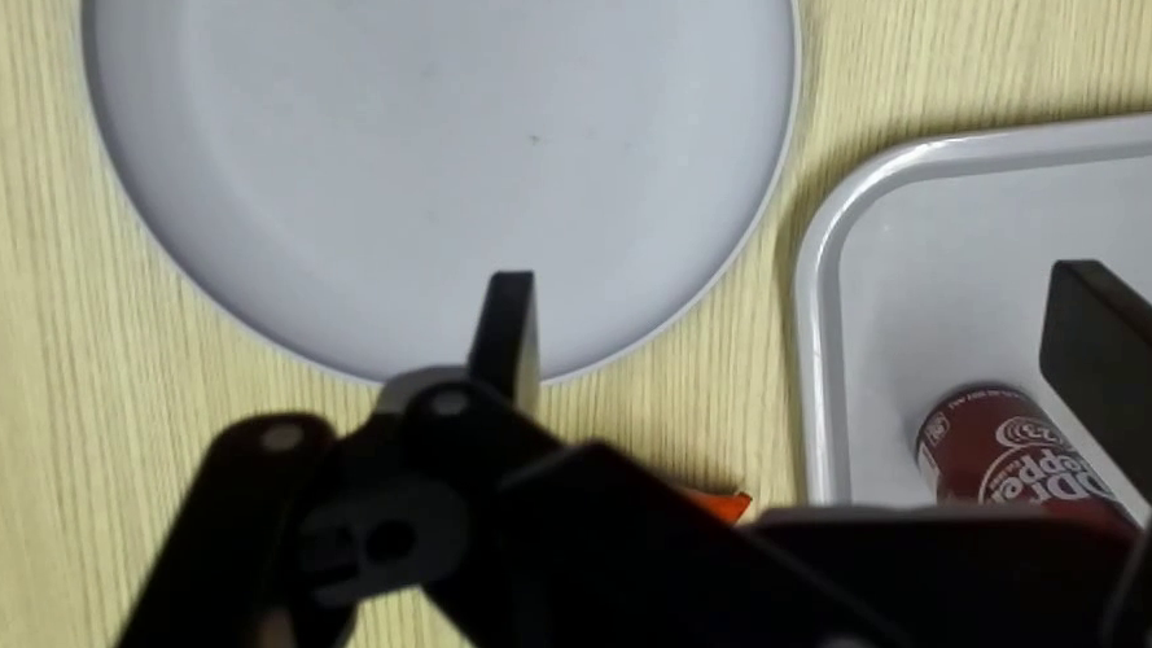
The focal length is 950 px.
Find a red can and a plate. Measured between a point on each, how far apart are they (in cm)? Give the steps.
Red can: at (994, 451), depth ≈ 35.0 cm
Plate: at (441, 36), depth ≈ 35.7 cm
Difference across the image ≈ 25.8 cm
Depth difference = 35.7 − 35.0 = 0.7 cm
Total distance = √(difference across the image² + depth difference²) = √(25.8² + 0.7²) = 25.8 cm
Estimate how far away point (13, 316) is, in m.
0.395
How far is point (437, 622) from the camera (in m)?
0.435
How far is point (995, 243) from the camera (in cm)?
37.9
